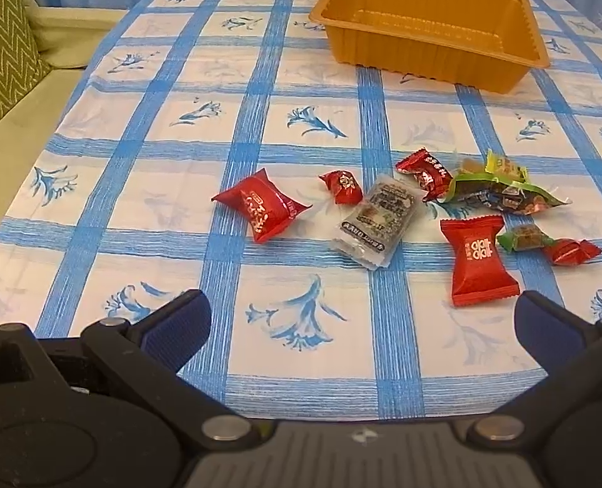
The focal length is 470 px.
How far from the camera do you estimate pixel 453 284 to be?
318 mm

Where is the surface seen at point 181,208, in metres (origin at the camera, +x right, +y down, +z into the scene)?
(-0.099, -0.028, 0.376)

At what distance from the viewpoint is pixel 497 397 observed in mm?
266

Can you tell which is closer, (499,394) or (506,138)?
(499,394)

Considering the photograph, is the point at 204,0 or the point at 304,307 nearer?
the point at 304,307

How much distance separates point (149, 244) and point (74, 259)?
0.208 ft

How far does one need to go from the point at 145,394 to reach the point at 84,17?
1326 millimetres

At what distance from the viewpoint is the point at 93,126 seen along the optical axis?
44.4 centimetres

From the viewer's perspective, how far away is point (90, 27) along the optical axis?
1.09 meters

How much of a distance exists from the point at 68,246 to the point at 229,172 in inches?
6.07

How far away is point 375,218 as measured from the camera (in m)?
0.34

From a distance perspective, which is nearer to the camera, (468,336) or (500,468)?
(500,468)

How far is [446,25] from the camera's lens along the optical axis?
1.943 feet

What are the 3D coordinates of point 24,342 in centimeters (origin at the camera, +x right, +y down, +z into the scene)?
(-5.8, 2.2, 8.3)

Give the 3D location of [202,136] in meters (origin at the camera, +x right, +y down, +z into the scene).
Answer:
(-0.096, -0.101, 0.435)

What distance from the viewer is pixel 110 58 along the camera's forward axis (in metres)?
0.53

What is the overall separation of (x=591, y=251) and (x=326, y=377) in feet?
0.73

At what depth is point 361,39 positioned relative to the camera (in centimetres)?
47.7

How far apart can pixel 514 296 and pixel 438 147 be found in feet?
0.60

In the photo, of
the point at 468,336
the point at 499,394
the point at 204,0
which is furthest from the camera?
the point at 204,0

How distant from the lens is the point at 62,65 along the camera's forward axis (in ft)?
3.88

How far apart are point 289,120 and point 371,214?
0.16 m

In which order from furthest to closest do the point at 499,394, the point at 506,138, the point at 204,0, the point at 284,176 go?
the point at 204,0 → the point at 506,138 → the point at 284,176 → the point at 499,394
